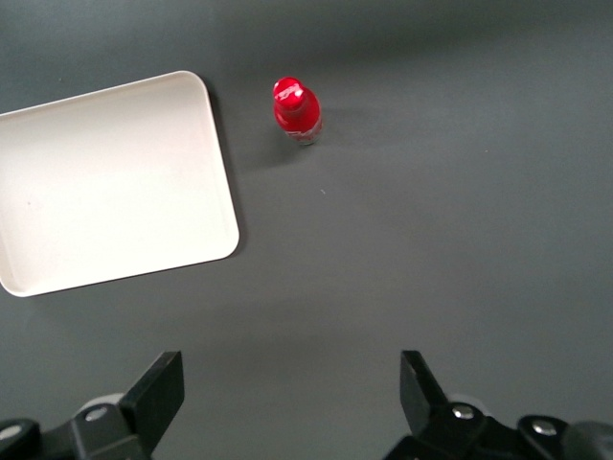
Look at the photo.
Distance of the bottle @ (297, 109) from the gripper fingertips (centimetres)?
Around 26.5 centimetres.
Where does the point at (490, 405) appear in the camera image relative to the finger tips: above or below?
Below.
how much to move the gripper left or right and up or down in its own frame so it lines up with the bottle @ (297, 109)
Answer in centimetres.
Left 0.5 centimetres and up 14.3 centimetres.
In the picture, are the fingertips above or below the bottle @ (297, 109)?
Below.
